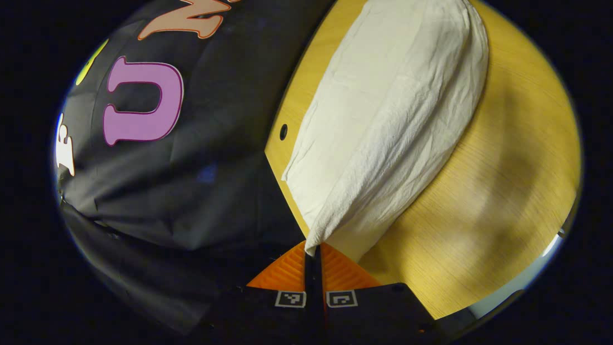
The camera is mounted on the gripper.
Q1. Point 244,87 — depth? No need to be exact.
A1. Around 45 centimetres.

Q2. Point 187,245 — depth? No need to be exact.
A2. Around 50 centimetres.

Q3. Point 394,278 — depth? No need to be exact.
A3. Around 17 centimetres.

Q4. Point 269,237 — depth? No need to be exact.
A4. Around 67 centimetres.

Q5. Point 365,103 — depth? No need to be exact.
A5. Around 24 centimetres.

